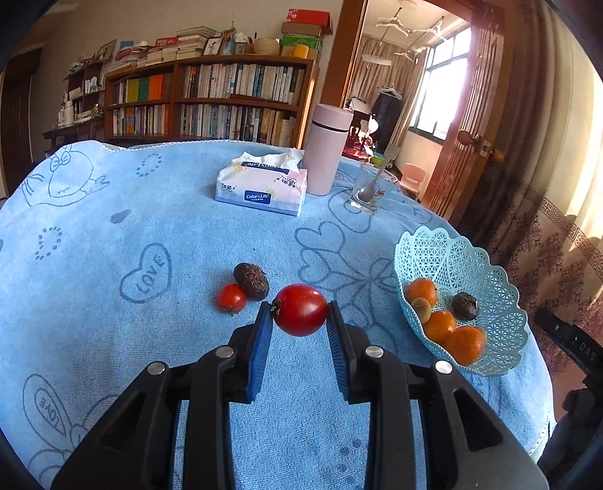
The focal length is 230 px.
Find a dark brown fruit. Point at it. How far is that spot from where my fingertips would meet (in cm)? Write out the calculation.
Where the fingertips would meet: pixel (298, 309), depth ≈ 13.1 cm
Dark brown fruit: pixel (251, 281), depth ≈ 19.0 cm
Forward = object depth - fingertip depth = 19.0 - 13.1 = 5.9 cm
Right of the fingertips ≈ -3.9 cm
Down from the fingertips ≈ -0.7 cm
Distance = √(forward² + right² + down²) = √(5.9² + (-3.9)² + (-0.7)²) = 7.1 cm
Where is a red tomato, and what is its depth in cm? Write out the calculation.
Position in the image: (300, 310)
Edge pixels: (277, 294), (322, 325)
Size in the image = √((322 - 277)² + (325 - 294)²) = 55 px
Physical size ≈ 2.8 cm
Depth = focal length × physical size / size in the image = 230 × 2.8 / 55 = 11.7 cm
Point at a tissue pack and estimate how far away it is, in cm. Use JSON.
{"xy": [262, 187], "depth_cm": 30.6}
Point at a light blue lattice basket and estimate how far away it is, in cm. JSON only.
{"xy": [485, 264], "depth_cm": 25.8}
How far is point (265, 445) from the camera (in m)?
0.12
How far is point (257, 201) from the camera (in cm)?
31.5
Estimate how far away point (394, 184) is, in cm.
36.6
